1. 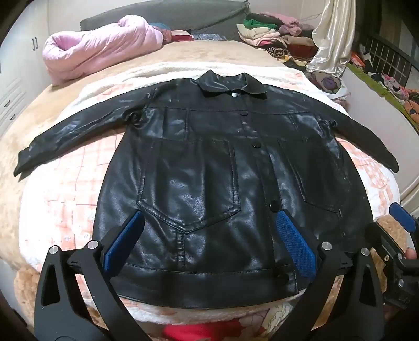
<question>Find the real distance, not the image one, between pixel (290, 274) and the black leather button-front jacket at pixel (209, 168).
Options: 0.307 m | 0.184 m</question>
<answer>0.184 m</answer>
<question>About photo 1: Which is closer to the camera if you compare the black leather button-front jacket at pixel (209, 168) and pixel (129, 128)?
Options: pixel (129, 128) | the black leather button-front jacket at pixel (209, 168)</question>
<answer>the black leather button-front jacket at pixel (209, 168)</answer>
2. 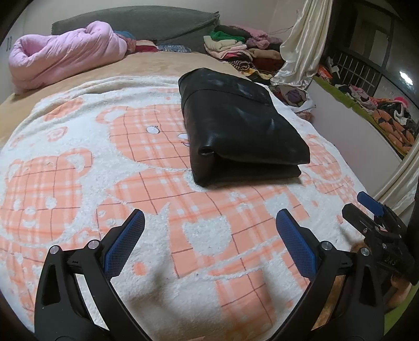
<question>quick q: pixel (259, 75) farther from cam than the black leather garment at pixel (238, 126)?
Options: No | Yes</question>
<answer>Yes</answer>
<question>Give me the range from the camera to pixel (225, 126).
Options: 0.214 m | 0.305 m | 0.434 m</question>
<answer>0.214 m</answer>
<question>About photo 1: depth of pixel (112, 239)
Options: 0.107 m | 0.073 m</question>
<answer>0.073 m</answer>
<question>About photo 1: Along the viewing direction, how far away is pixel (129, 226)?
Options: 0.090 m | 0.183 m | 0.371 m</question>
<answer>0.090 m</answer>
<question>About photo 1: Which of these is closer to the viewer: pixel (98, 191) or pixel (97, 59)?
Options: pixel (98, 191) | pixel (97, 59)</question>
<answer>pixel (98, 191)</answer>
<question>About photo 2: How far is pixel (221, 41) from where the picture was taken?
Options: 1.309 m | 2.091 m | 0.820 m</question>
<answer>1.309 m</answer>
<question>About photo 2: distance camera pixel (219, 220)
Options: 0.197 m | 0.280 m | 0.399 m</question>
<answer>0.197 m</answer>
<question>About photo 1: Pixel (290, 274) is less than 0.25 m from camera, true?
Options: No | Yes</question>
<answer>Yes</answer>
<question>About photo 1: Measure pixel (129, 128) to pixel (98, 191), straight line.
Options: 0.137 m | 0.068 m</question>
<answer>0.137 m</answer>
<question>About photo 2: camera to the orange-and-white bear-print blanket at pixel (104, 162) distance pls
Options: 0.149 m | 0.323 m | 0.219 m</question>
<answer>0.219 m</answer>
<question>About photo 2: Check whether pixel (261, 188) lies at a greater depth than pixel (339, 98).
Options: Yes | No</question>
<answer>No</answer>
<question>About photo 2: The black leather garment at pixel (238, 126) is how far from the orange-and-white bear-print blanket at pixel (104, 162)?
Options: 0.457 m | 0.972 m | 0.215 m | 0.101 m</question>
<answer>0.215 m</answer>
